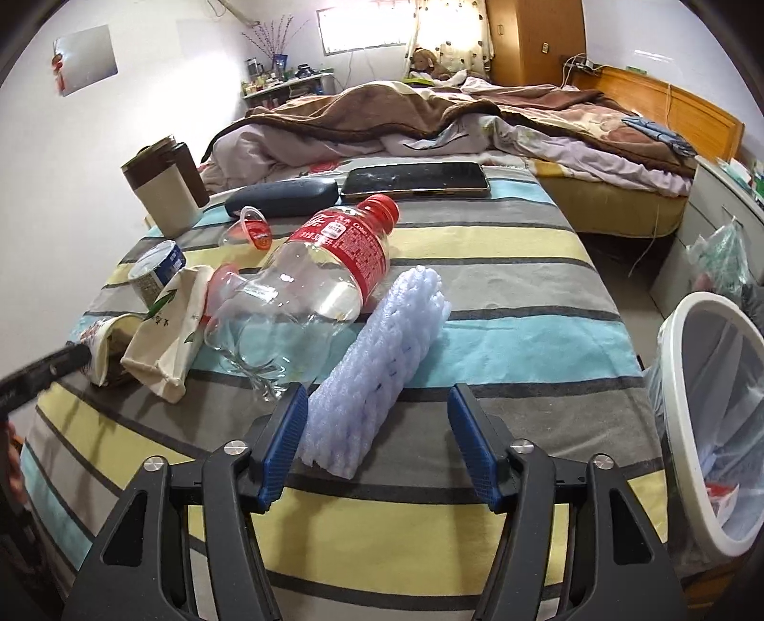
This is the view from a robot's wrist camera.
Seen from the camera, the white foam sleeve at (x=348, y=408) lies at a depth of 12 cm.
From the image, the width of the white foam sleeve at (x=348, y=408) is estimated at 3 cm.
